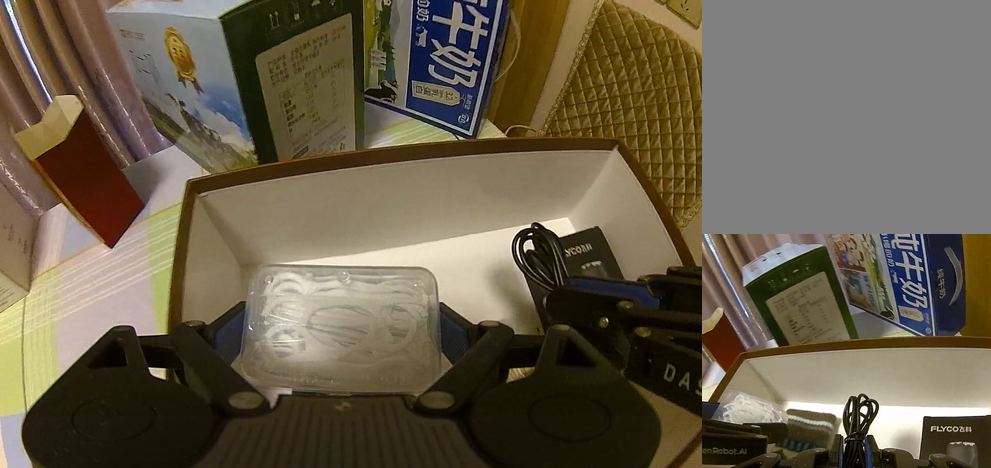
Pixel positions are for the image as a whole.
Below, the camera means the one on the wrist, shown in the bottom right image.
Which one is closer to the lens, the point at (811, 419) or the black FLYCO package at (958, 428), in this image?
the black FLYCO package at (958, 428)
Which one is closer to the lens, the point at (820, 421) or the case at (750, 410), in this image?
the case at (750, 410)
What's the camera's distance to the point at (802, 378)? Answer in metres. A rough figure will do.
0.30 metres
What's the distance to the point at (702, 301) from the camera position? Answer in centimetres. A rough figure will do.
123 centimetres
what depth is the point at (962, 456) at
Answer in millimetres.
170 millimetres
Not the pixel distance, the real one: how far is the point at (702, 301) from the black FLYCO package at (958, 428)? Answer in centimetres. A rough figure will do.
155 centimetres
